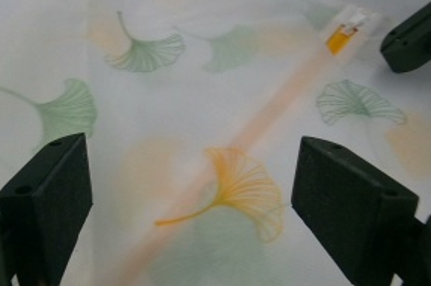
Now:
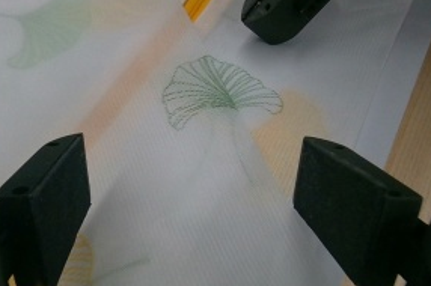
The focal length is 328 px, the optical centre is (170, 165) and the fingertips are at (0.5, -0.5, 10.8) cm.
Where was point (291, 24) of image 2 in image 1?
[419, 58]
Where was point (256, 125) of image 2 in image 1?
[386, 130]
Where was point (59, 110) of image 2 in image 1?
[241, 104]
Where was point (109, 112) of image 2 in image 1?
[278, 109]
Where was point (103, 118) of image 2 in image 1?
[273, 113]
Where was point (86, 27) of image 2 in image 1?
[256, 52]
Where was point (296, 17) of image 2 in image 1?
[425, 53]
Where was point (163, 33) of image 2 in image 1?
[313, 62]
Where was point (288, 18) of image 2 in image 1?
[418, 53]
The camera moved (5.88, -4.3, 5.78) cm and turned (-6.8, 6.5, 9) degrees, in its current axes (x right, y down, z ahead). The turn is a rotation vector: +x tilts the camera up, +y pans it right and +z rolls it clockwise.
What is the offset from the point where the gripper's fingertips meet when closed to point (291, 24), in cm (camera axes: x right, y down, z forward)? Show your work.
In image 1: (419, 58)
Lens distortion: small
With the camera's turn undone = (419, 58) rotated by (6.8, -6.5, -9) degrees = (354, -12)
Disparity in x = 354 - 291 = 63 px
Pixels from centre = 354 - 170 = 184 px
Depth = (focal length * move right - pixels from centre * move ahead) / disparity = (328 * 5.88 - 184 * 5.78) / 63 = (1928.64 - 1063.52) / 63 = 865.12 / 63 = 13.7 cm
Right of the camera = (x - centre x) * depth / focal length = (291 - 170) * 13.7 / 328 = 5.1 cm
Down from the camera = (y - centre y) * depth / focal length = (24 - 165) * 13.7 / 328 = -5.9 cm
From the fingertips = (right, down, depth) - fingertips = (5.1, -5.9, 13.7) - (0.5, -0.5, 10.8) = (4.6, -5.4, 2.9) cm
Between the fingers? no
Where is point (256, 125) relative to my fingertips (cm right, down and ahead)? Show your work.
In image 1: (386, 130)
Lens distortion: small
With the camera's turn undone = (386, 130) rotated by (6.8, -6.5, -9) degrees = (330, 64)
Disparity in x = 330 - 256 = 74 px
Pixels from centre = 330 - 170 = 160 px
Depth = (focal length * move right - pixels from centre * move ahead) / disparity = (328 * 5.88 - 160 * 5.78) / 74 = (1928.64 - 924.8) / 74 = 1003.84 / 74 = 13.6 cm
Right of the camera = (x - centre x) * depth / focal length = (256 - 170) * 13.6 / 328 = 3.6 cm
Down from the camera = (y - centre y) * depth / focal length = (125 - 165) * 13.6 / 328 = -1.7 cm
From the fingertips = (right, down, depth) - fingertips = (3.6, -1.7, 13.6) - (0.5, -0.5, 10.8) = (3.1, -1.2, 2.8) cm
Between the fingers? no
